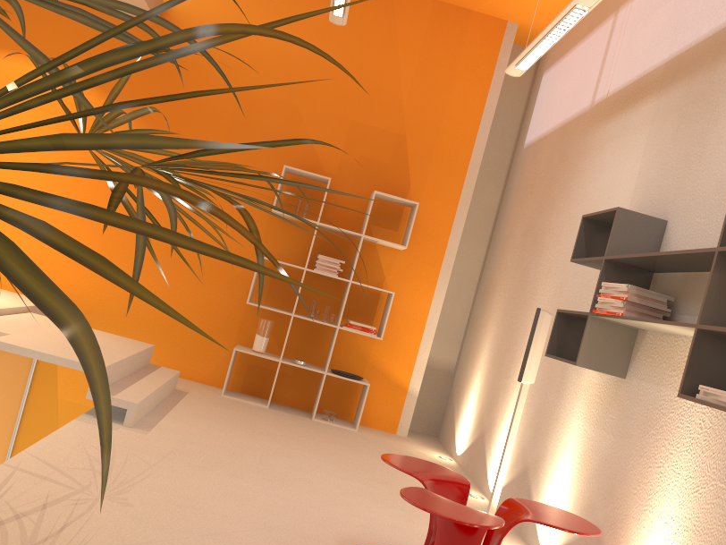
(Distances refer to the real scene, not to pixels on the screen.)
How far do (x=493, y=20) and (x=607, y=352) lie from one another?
4.28 m

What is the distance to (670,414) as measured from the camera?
131 inches

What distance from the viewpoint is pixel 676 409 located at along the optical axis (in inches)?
129

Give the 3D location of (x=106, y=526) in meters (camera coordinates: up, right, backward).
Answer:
(-0.97, -0.98, -3.00)

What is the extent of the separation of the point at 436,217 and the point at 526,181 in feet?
2.79

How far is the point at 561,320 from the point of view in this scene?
14.1 ft

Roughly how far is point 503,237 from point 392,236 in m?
0.98

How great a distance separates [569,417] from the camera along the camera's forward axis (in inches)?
173

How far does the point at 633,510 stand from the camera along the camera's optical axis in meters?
3.39

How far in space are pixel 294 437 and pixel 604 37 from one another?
362 cm

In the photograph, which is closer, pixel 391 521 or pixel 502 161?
pixel 391 521

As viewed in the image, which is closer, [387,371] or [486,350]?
[486,350]

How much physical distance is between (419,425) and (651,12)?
14.0 feet

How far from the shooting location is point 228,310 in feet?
22.9

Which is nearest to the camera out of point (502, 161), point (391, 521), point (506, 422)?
point (391, 521)

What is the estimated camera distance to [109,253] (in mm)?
6901

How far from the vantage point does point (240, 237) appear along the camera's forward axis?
6991 millimetres

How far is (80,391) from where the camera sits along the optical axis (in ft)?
22.5

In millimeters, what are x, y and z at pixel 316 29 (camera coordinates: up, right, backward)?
(2150, -409, -7064)

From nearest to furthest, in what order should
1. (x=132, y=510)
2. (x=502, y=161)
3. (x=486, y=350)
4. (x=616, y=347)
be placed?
1. (x=132, y=510)
2. (x=616, y=347)
3. (x=486, y=350)
4. (x=502, y=161)

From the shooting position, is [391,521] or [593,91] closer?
[391,521]

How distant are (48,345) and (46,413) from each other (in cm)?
225

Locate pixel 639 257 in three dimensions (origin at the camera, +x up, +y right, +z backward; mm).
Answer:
(65, 1194, -3444)
